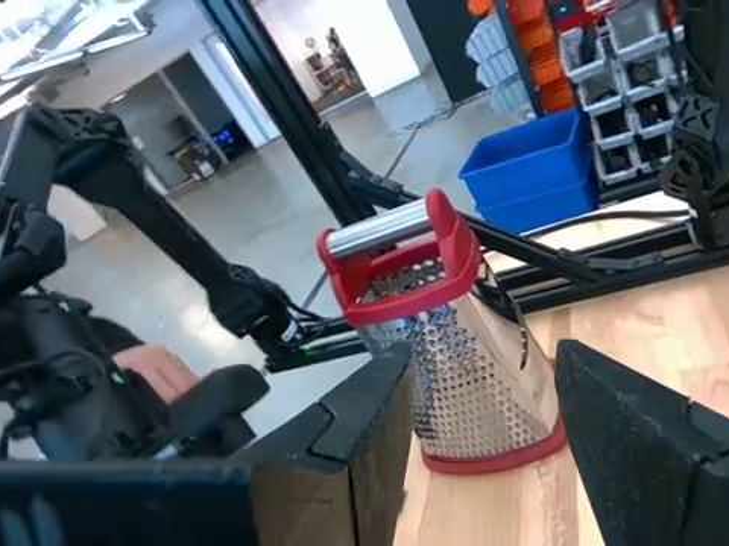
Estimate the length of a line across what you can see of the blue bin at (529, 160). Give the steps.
Real size ≈ 54.7 cm
Edge pixels: (463, 179), (584, 143)
Size in pixels = √((584 - 463)² + (179 - 143)²) = 126 px
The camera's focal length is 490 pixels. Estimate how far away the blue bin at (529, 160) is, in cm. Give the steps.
Distance = focal length · real size / size in pixels = 490 · 54.7 / 126 = 212.7 cm
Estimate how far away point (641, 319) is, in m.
0.498
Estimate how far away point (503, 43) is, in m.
2.293
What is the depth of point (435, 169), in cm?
350.6
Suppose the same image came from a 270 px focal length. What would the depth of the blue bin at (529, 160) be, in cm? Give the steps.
Distance = focal length · real size / size in pixels = 270 · 54.7 / 126 = 117.2 cm
